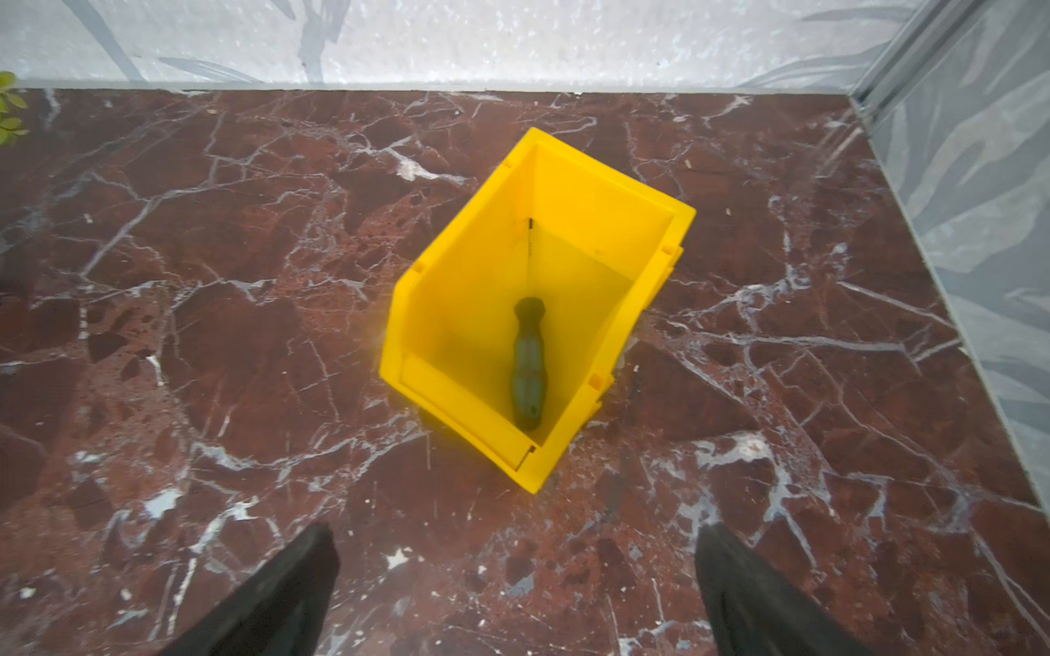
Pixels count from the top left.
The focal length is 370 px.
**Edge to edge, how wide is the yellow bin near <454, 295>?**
122 millimetres.

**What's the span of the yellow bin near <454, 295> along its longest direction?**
184 millimetres.

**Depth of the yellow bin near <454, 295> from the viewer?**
262 millimetres.

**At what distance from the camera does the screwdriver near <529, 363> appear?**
243 millimetres.

